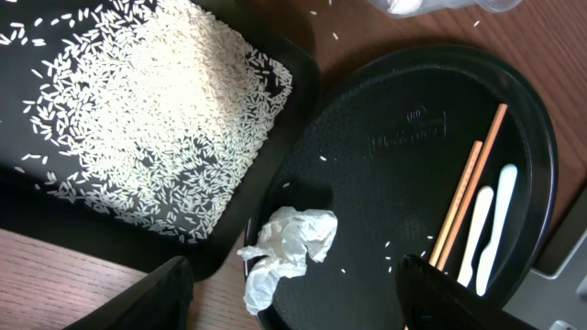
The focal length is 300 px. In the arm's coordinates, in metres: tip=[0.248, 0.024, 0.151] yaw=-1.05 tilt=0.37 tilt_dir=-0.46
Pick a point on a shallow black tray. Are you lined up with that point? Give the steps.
Shallow black tray: pixel (404, 115)
Spot straight below the gripper: (233, 159)
Offset right in the picture ≈ 0.159 m
Offset up in the picture ≈ 0.033 m
Picture right, in the arm's axes = (cos(yaw), sin(yaw)) = (cos(-1.05), sin(-1.05)) = (0.498, -0.867)
Picture up, in the arm's axes = (-sin(yaw), cos(yaw)) = (0.867, 0.498)
Move = offset right × picture right + offset up × picture up = 0.159 × (0.498, -0.867) + 0.033 × (0.867, 0.498) = (0.108, -0.121) m
Target = tip + move = (0.248, 0.024) + (0.108, -0.121) = (0.356, -0.097) m
Length of the move = √(0.108² + (-0.121)²) = 0.162 m
Lined up (within 0.02 m)? 0.162 ≥ 0.02, so no
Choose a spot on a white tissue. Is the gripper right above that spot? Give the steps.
White tissue: pixel (298, 233)
Spot straight below the gripper: (233, 159)
Offset right in the picture ≈ 0.045 m
Offset up in the picture ≈ -0.056 m
Picture right, in the arm's axes = (cos(yaw), sin(yaw)) = (cos(-1.05), sin(-1.05)) = (0.498, -0.867)
Picture up, in the arm's axes = (-sin(yaw), cos(yaw)) = (0.867, 0.498)
Move = offset right × picture right + offset up × picture up = 0.045 × (0.498, -0.867) + (-0.056) × (0.867, 0.498) = (-0.026, -0.067) m
Target = tip + move = (0.248, 0.024) + (-0.026, -0.067) = (0.222, -0.043) m
Length of the move = √((-0.026)² + (-0.067)²) = 0.072 m
Lined up (within 0.02 m)? 0.072 ≥ 0.02, so no
